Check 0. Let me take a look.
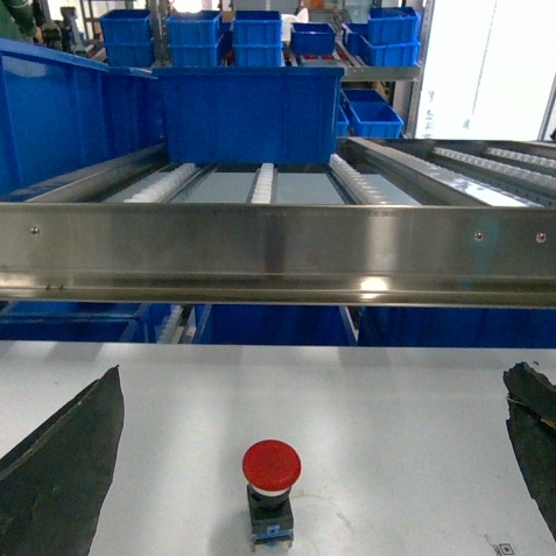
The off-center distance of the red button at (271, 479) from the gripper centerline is 8 mm left.
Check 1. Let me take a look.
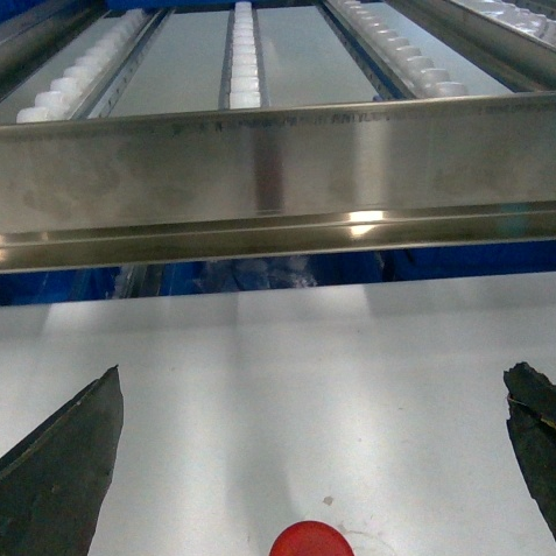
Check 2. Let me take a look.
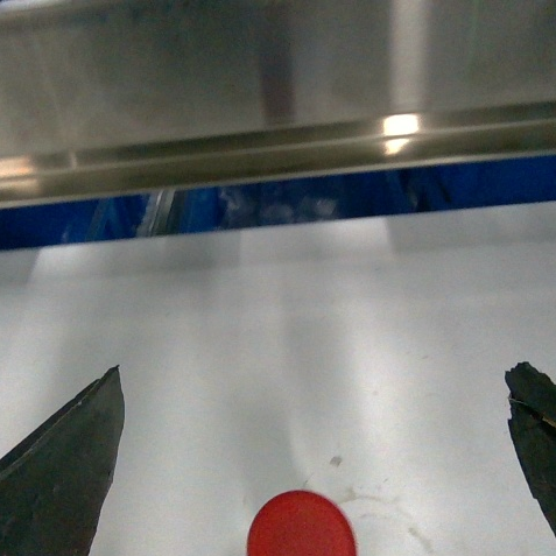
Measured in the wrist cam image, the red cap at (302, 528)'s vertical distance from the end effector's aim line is 87 mm down.
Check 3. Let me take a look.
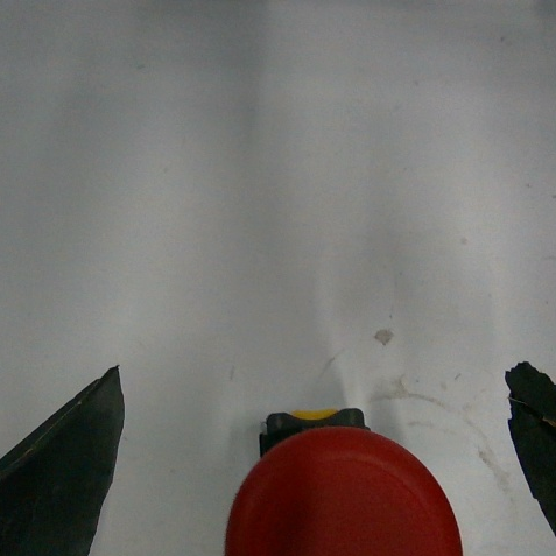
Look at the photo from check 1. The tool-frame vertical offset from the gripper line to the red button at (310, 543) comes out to 130 mm down.
